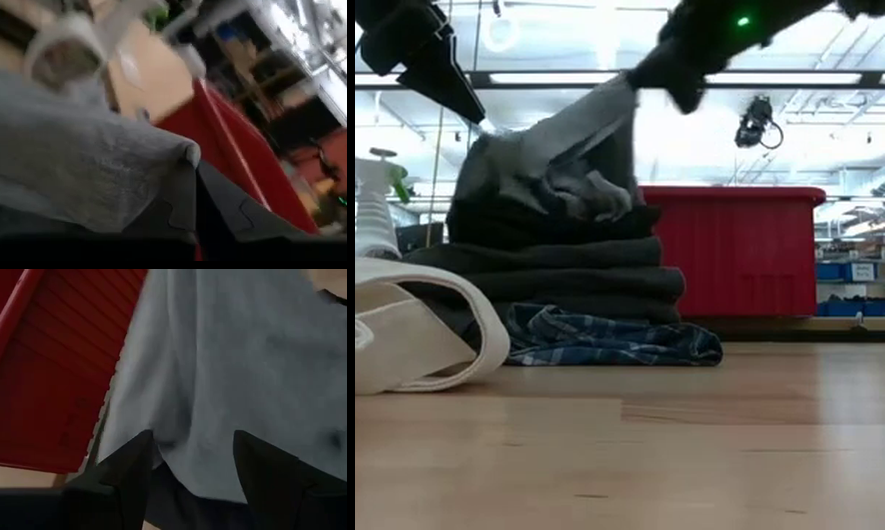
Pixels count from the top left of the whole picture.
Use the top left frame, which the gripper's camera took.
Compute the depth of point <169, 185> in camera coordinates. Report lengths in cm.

8.1 cm

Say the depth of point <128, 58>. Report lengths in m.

0.838 m

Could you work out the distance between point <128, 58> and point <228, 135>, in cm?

53.4 cm

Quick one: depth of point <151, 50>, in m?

1.065 m

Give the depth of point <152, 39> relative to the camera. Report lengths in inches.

46.4 in

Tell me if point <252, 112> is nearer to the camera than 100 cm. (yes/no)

no

